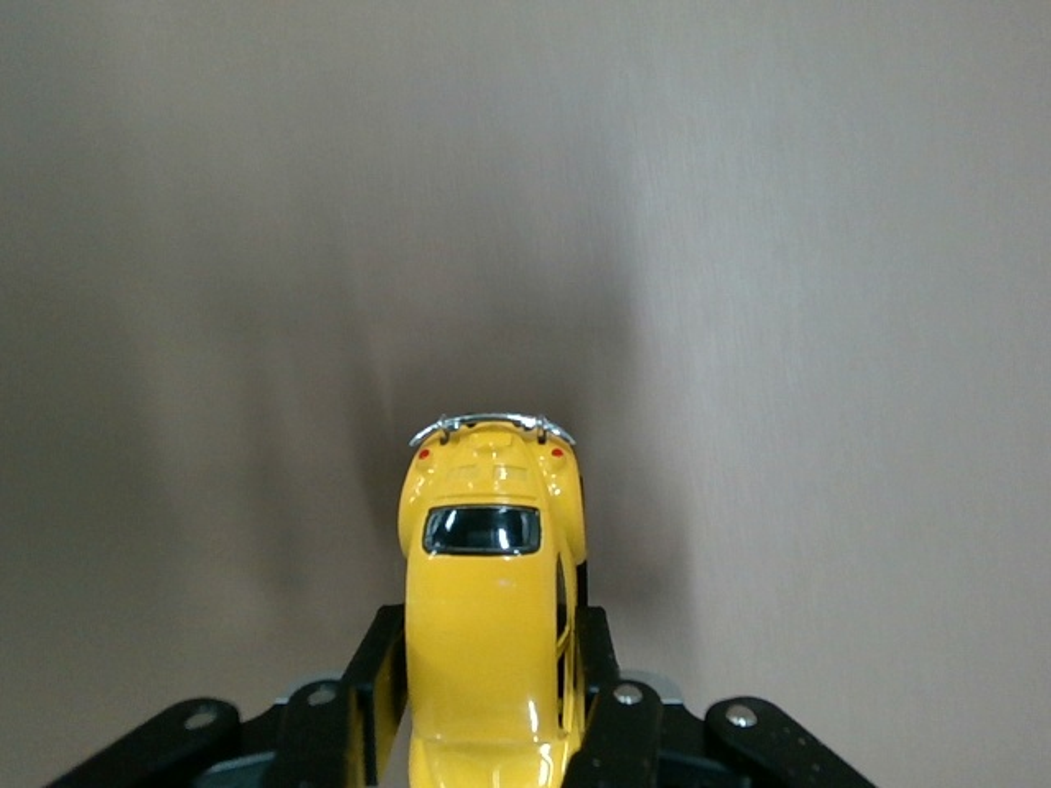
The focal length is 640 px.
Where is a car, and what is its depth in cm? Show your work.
Position in the image: (490, 509)
Edge pixels: (406, 600), (577, 600)
Apparent span = 577 - 406 = 171 px
True span ≈ 3.9 cm
Distance = focal length · true span / apparent span = 640 · 3.9 / 171 = 14.6 cm
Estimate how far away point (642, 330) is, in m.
0.17
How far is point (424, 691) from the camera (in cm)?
13.8
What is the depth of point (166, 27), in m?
0.16
